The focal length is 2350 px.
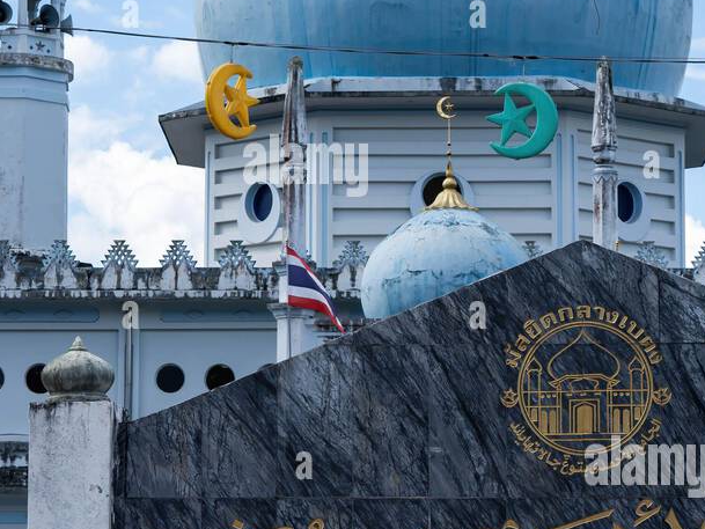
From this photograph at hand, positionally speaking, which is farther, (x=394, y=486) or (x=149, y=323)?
(x=149, y=323)

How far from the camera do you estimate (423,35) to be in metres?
41.4

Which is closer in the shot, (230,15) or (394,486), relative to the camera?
(394,486)

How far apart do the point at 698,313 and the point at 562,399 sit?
4.78ft

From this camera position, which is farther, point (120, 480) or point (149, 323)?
point (149, 323)

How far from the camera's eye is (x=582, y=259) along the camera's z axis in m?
21.2

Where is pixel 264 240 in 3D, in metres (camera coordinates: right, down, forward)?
(-1.58, -0.44, 42.32)

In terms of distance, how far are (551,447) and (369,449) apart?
160 centimetres

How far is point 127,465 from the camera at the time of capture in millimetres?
20768

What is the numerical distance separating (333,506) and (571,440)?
2170mm

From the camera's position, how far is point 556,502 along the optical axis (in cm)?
2071

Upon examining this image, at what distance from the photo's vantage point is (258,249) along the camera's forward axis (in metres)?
42.3

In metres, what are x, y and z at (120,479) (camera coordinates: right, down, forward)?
(-2.04, 1.90, 20.74)

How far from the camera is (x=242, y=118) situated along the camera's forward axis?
1507 inches

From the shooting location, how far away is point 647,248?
136 ft

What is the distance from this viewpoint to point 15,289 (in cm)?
4007

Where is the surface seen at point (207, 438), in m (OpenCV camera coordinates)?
(-1.28, 1.53, 20.81)

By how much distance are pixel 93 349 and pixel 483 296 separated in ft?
65.0

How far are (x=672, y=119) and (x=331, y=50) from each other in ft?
21.2

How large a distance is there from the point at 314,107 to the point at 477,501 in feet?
71.7

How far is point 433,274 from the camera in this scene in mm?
32569
